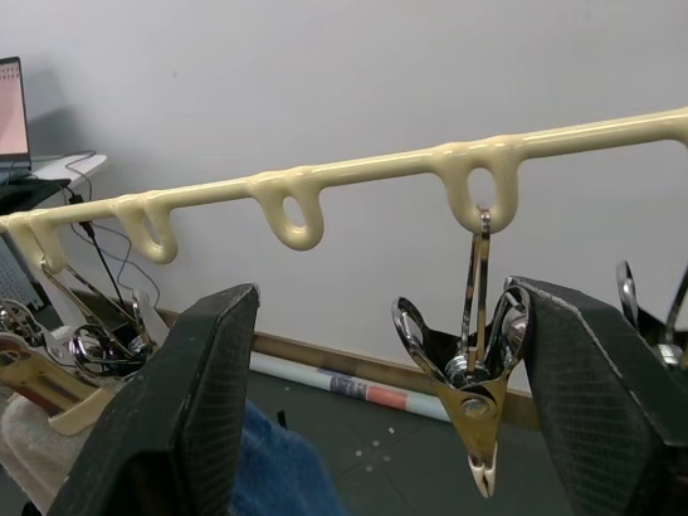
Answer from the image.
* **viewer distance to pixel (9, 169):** 0.999 m
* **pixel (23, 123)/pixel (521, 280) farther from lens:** pixel (23, 123)
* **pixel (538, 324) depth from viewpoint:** 0.093 m
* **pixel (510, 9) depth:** 0.657 m
